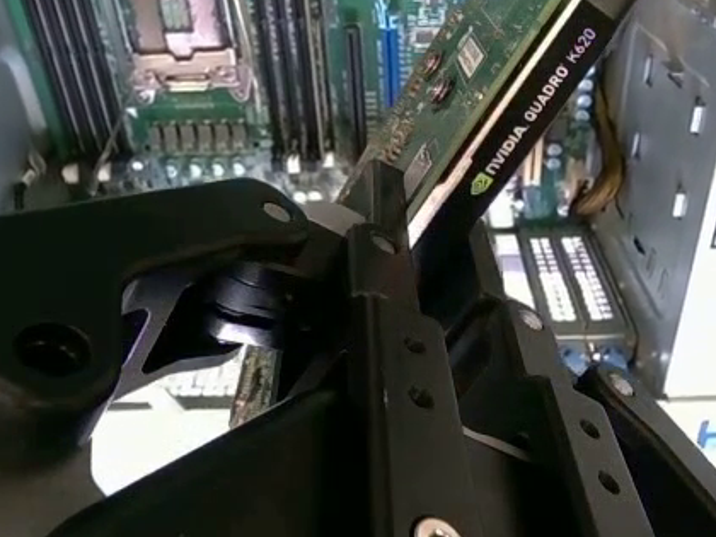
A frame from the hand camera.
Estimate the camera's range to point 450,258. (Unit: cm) Measured from the camera, point 450,258 is 14.1 centimetres away.
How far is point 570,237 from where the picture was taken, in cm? Measured from the camera, point 570,237 is 41.1 centimetres away.
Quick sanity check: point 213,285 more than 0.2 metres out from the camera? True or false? false
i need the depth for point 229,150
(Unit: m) Relative to the camera, point 229,150 sits at a depth of 0.409 metres.
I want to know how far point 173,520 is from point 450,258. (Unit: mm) Between point 173,520 and point 450,258, the distance is 89 millimetres.
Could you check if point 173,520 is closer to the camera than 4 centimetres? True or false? false
